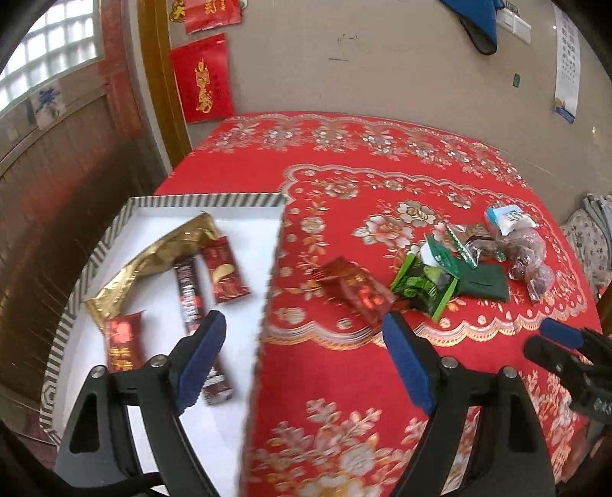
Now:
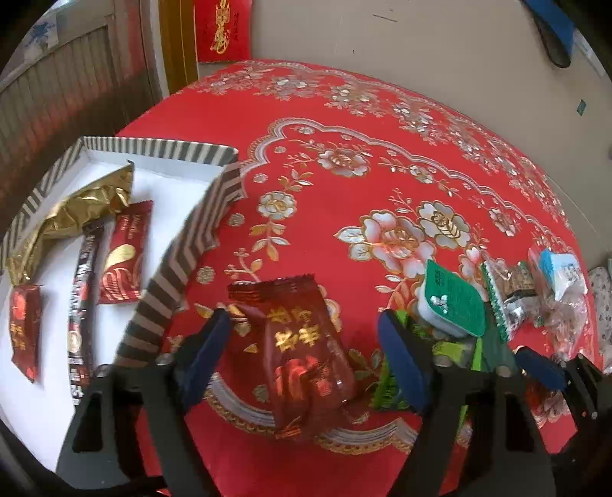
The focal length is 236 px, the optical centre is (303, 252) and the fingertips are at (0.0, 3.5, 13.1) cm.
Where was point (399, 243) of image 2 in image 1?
[390, 230]
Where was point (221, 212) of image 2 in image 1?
[282, 234]
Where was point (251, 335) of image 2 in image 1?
[326, 294]
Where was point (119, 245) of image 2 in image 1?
[217, 266]
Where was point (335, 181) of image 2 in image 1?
[341, 203]
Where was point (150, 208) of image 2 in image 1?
[227, 241]
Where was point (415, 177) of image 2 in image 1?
[389, 188]
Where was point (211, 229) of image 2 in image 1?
[280, 245]
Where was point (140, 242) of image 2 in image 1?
[232, 261]
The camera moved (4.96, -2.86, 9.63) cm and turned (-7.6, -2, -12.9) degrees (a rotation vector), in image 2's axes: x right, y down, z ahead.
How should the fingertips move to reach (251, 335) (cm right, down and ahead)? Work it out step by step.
Same point in image 1: (326, 294)
Lens distortion: small
Without the rotation = (326, 294) rotated by (7.6, 2, 12.9) degrees = (327, 268)
Disparity in x = 327 - 251 = 76 px
Pixels from centre = 327 - 303 = 24 px
Depth = (focal length · move right - pixels from centre · move ahead) / disparity = (236 · 4.96 - 24 · 9.63) / 76 = (1170.56 - 231.12) / 76 = 939.44 / 76 = 12.4 cm
Right of the camera ≈ -2.9 cm
Down from the camera ≈ 4.6 cm
From the fingertips = (right, down, depth) - fingertips = (-2.9, 4.6, 12.4) - (0.0, 3.5, 13.1) = (-2.9, 1.1, -0.7) cm
Between the fingers? maybe
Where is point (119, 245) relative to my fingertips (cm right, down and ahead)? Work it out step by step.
Same point in image 1: (217, 266)
Lens distortion: too large to triangulate
Depth ≈ 12.0 cm
Right of the camera ≈ -12.1 cm
Down from the camera ≈ -0.5 cm
From the fingertips = (right, down, depth) - fingertips = (-12.1, -0.5, 12.0) - (0.0, 3.5, 13.1) = (-12.1, -4.0, -1.1) cm
Between the fingers? no
